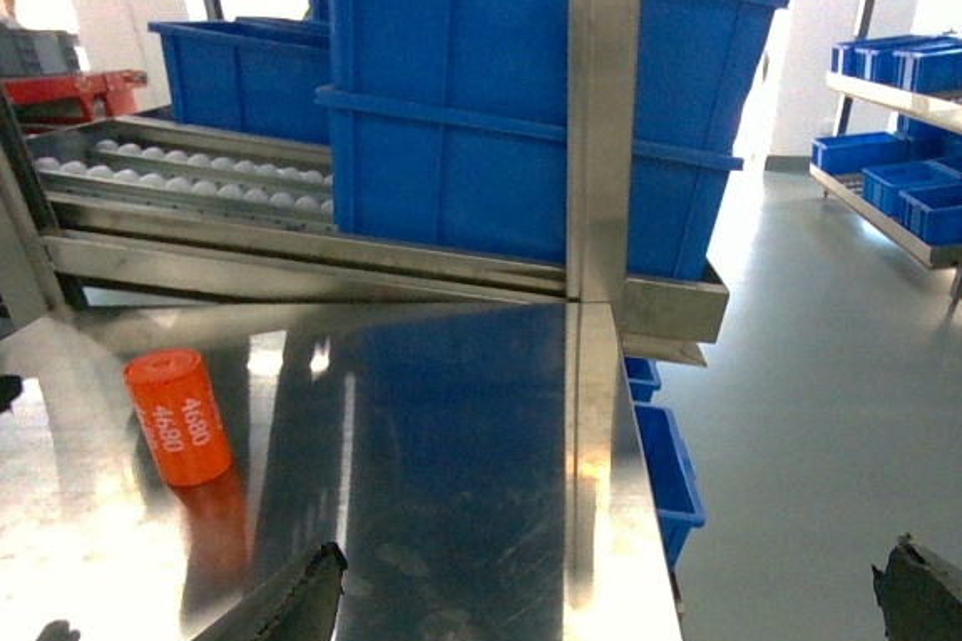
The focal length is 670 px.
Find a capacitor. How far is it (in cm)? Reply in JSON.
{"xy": [174, 417], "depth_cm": 43.0}
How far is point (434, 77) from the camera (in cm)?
72.5
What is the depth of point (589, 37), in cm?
61.4
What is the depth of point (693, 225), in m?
0.79
